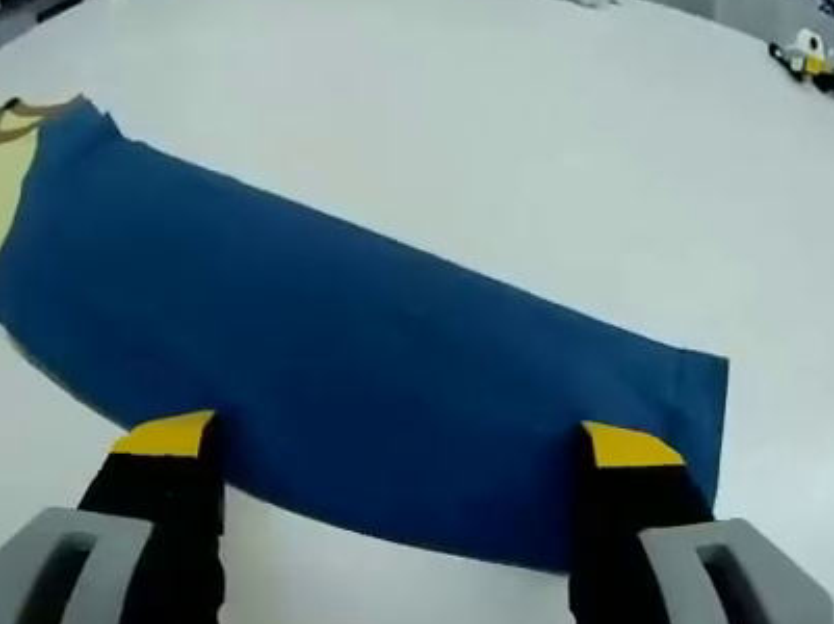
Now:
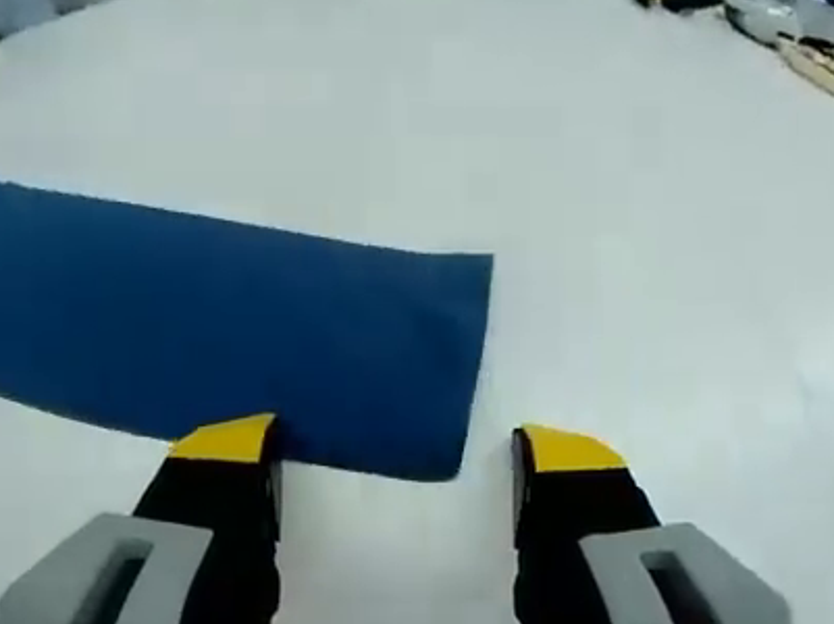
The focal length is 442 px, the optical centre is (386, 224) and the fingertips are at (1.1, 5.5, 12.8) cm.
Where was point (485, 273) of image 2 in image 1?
[723, 374]
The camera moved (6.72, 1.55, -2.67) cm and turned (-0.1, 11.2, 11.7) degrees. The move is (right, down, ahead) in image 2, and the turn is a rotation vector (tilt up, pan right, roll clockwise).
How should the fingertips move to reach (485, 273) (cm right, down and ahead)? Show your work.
Match in image 1: (723, 374)
Lens distortion: too large to triangulate
Estimated depth: about 16.9 cm
Right of the camera = (x - centre x) * depth / focal length = (485 - 386) * 16.9 / 442 = 3.8 cm
Down from the camera = (y - centre y) * depth / focal length = (273 - 224) * 16.9 / 442 = 1.9 cm
Offset = (right, down, depth) - fingertips = (3.8, 1.9, 16.9) - (1.1, 5.5, 12.8) = (2.7, -3.6, 4.1) cm
Between the fingers? no
